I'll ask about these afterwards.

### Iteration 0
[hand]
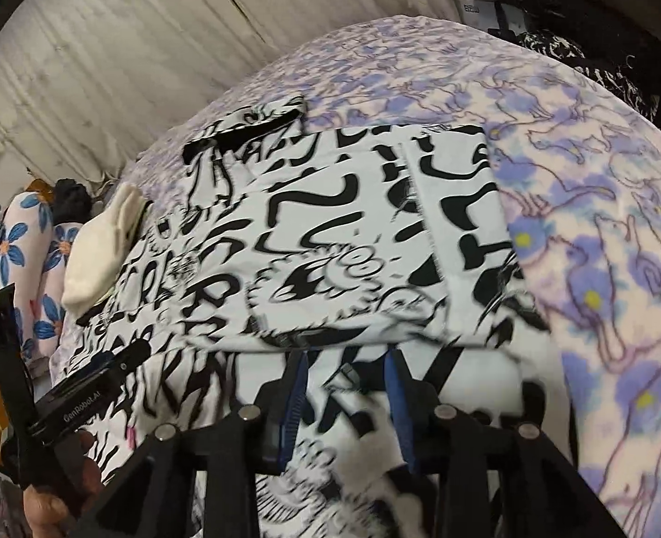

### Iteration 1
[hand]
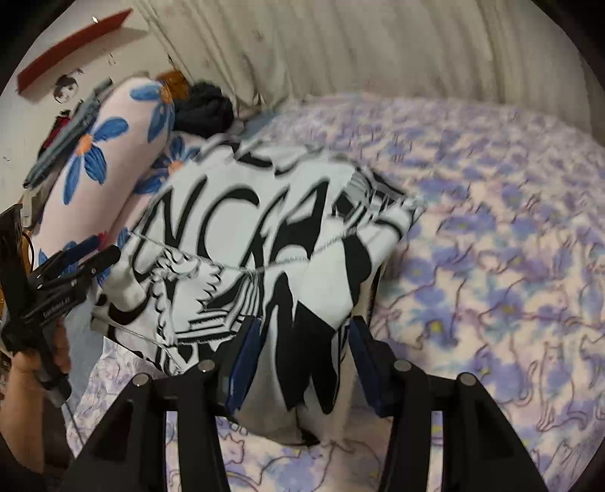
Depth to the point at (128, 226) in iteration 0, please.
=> 53.7 centimetres
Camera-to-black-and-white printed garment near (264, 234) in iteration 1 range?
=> 20.2 centimetres
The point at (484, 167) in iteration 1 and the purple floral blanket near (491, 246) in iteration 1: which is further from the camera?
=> the point at (484, 167) in iteration 1
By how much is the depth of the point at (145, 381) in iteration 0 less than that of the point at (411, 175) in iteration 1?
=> 6.7 centimetres
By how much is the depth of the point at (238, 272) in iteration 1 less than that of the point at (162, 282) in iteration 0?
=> 20.6 centimetres
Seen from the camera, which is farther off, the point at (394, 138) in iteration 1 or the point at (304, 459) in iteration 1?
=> the point at (394, 138) in iteration 1
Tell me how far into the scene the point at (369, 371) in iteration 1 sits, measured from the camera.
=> 7.9 centimetres
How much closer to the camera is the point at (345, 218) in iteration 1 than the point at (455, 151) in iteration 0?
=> 7.9 centimetres
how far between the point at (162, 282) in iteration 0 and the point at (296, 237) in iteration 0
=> 25.6 centimetres
